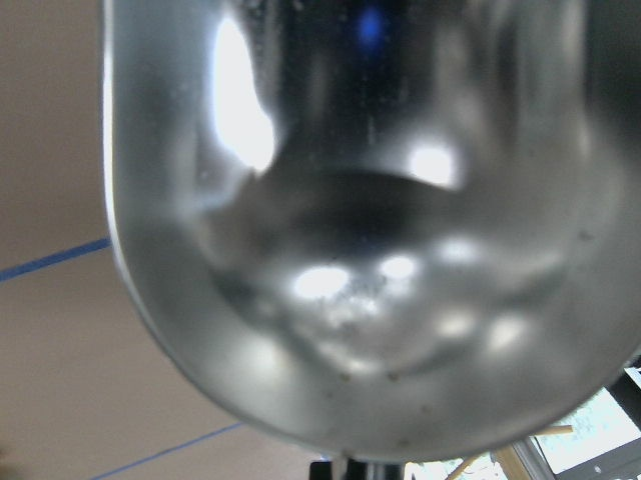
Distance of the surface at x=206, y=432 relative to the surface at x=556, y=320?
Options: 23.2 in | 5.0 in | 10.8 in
23.2 in
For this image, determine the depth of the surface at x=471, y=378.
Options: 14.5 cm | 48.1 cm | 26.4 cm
14.5 cm
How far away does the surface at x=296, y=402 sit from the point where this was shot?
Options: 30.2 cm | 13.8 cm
13.8 cm
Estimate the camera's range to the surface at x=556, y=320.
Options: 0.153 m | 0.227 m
0.153 m
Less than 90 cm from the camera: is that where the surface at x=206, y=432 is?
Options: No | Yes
Yes
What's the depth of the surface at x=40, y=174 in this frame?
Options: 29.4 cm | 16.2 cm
29.4 cm
